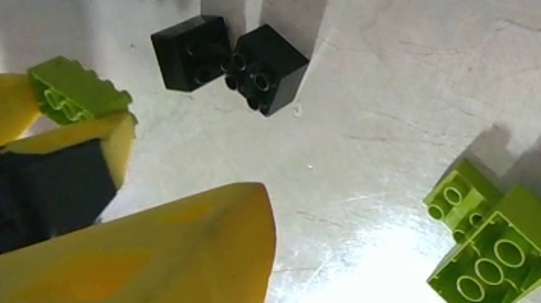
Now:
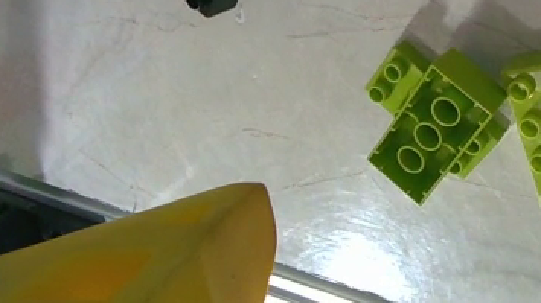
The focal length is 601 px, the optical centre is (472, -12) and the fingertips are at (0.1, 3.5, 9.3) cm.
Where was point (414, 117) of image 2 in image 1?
[476, 251]
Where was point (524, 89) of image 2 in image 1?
out of view
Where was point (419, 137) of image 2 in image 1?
[481, 271]
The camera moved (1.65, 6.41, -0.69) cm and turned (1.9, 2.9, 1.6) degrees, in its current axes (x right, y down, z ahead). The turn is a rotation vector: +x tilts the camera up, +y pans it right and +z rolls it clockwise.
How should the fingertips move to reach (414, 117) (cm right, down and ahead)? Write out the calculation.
Same point in image 1: (476, 251)
Lens distortion: small
Without the rotation = (476, 251) rotated by (-1.9, -2.9, -1.6) degrees = (453, 275)
Shift in y = 275 - 117 = 158 px
Pixels from centre = 275 - (-12) = 287 px
Depth = (focal length * move down - pixels from centre * move ahead) / shift = (601 * 6.41 - 287 * (-0.69)) / 158 = (3852.41 - (-198.03)) / 158 = 4050.44 / 158 = 25.6 cm
Right of the camera = (x - centre x) * depth / focal length = (414 - 472) * 25.6 / 601 = -2.5 cm
Down from the camera = (y - centre y) * depth / focal length = (117 - (-12)) * 25.6 / 601 = 5.5 cm
From the fingertips = (right, down, depth) - fingertips = (-2.5, 5.5, 25.6) - (0.1, 3.5, 9.3) = (-2.6, 2.0, 16.3) cm
Between the fingers? no
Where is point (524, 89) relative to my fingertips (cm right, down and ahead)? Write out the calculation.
Same point in image 1: out of view, so can't triangulate
Depth ≈ 23.5 cm
Right of the camera = (x - centre x) * depth / focal length = (524 - 472) * 23.5 / 601 = 2.0 cm
Down from the camera = (y - centre y) * depth / focal length = (89 - (-12)) * 23.5 / 601 = 3.9 cm
From the fingertips = (right, down, depth) - fingertips = (2.0, 3.9, 23.5) - (0.1, 3.5, 9.3) = (1.9, 0.4, 14.2) cm
Between the fingers? no
